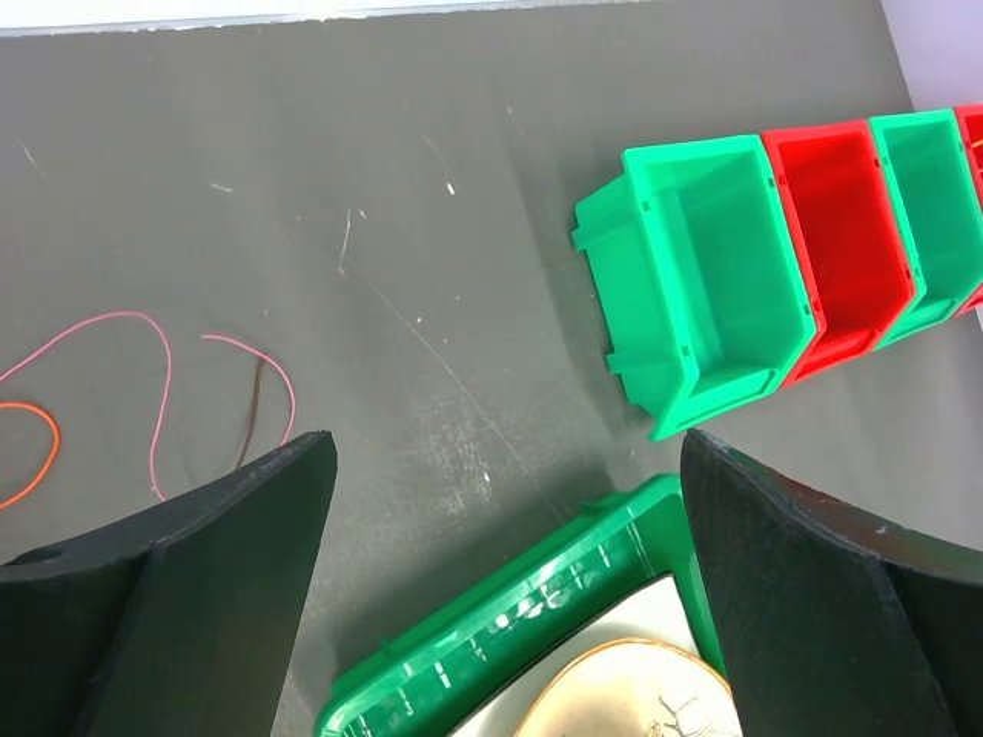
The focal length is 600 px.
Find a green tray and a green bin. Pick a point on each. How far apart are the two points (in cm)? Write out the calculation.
Green tray: at (684, 238), depth ~ 46.4 cm
Green bin: at (919, 145), depth ~ 51.8 cm
Gap across the image ~ 24.3 cm
Depth gap = 51.8 - 46.4 = 5.4 cm
Distance = sqrt(gap across the image**2 + depth gap**2) = sqrt(24.3**2 + 5.4**2) = 24.9 cm
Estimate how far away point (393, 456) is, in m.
0.355
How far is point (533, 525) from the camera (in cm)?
38.8
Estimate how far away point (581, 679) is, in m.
0.349
